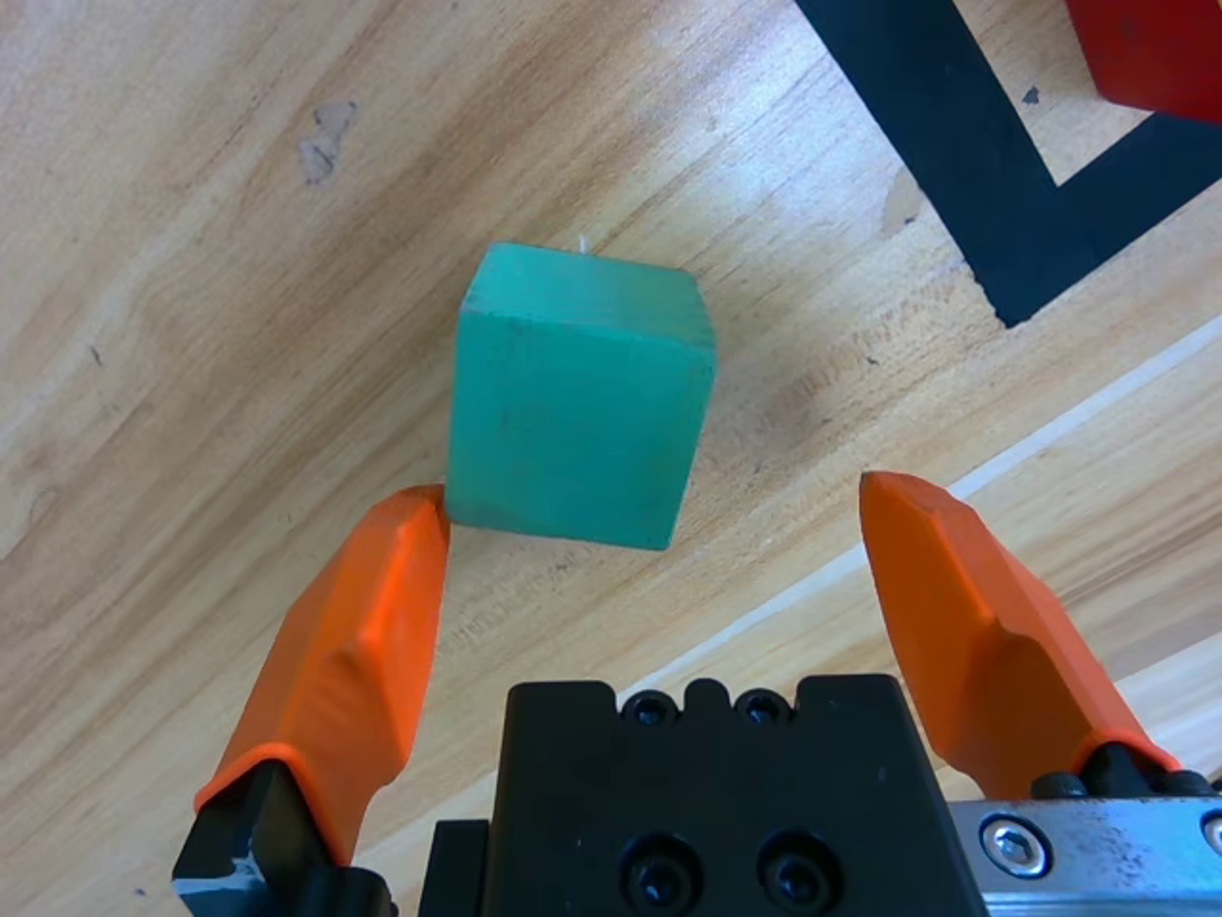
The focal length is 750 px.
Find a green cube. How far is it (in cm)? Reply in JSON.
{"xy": [577, 396], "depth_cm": 11.9}
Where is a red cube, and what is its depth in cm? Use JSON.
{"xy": [1156, 46], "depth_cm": 11.4}
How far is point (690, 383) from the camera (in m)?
0.12
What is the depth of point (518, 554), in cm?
18.7
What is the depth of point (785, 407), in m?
0.17
